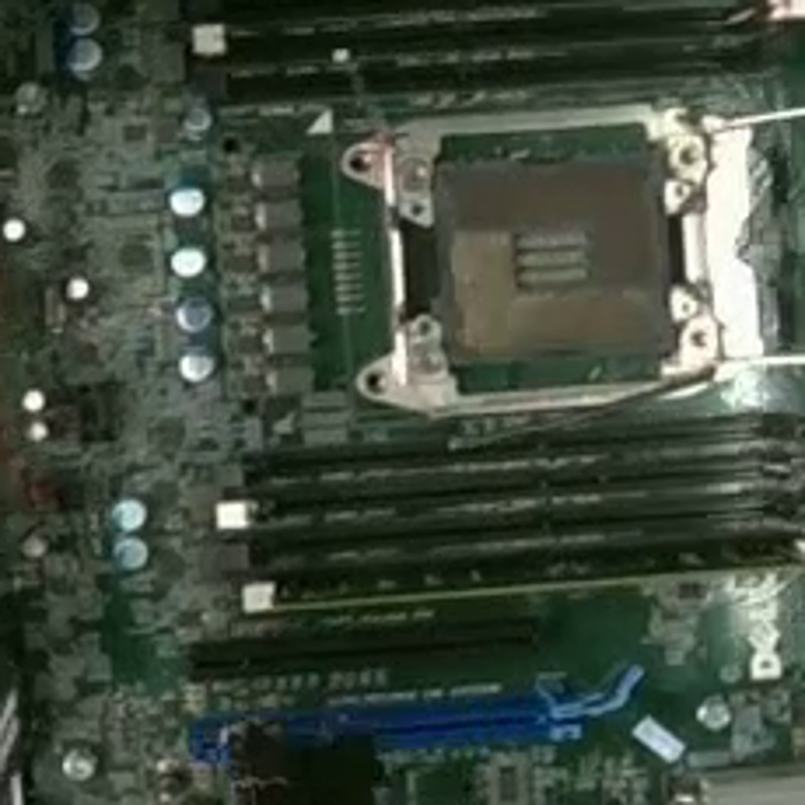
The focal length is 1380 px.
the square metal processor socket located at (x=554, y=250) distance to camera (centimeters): 35.1
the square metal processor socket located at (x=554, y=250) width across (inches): 2.3
